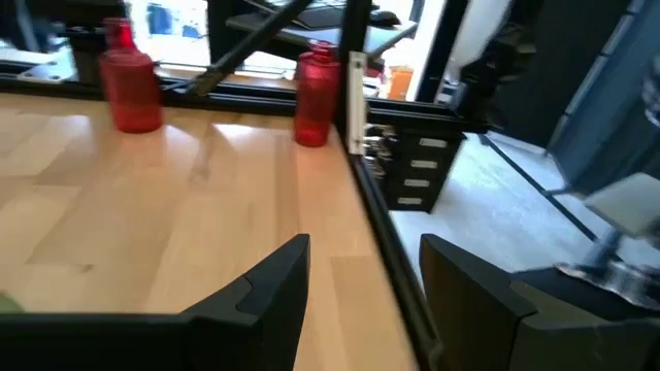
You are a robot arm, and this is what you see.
what is distance of the surface at (118, 288) to the camera
Answer in inches. Reply in plain English.
About 10in from the camera.
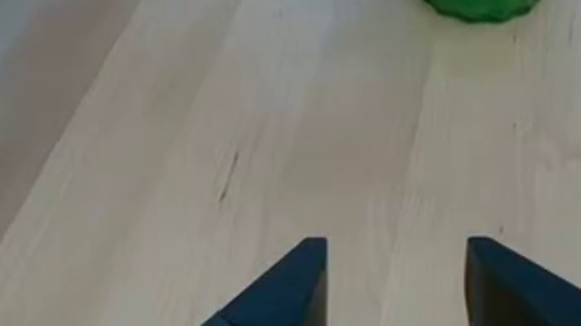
what is distance of the surface at (521, 63) to the camera
Answer in inches. Reply in plain English.
About 10in from the camera.
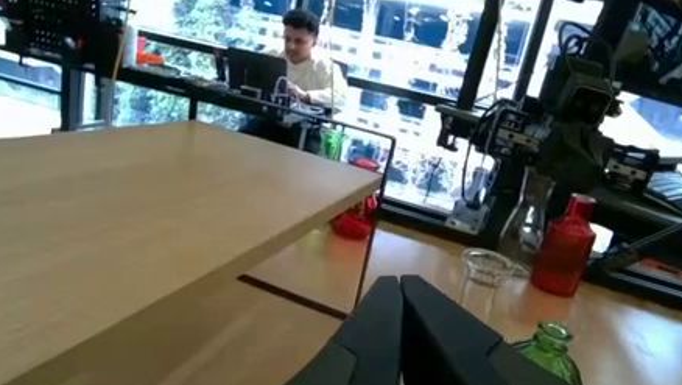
what is distance of the surface at (569, 159) to the camera
Answer in inches. Reply in plain English.
About 21in from the camera.
